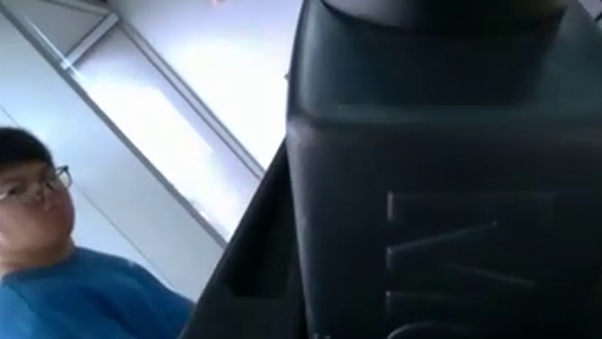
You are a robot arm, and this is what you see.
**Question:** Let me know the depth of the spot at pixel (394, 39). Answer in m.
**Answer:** 0.062 metres.

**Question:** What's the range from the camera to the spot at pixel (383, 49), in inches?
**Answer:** 2.4 inches.

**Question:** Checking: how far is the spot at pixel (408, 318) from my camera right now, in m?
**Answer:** 0.067 metres.

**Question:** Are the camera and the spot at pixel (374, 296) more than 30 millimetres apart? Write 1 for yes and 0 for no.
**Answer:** 1

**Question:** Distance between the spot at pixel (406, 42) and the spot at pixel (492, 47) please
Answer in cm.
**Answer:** 1.0 centimetres.

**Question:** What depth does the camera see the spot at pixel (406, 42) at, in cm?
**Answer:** 6.1 centimetres.

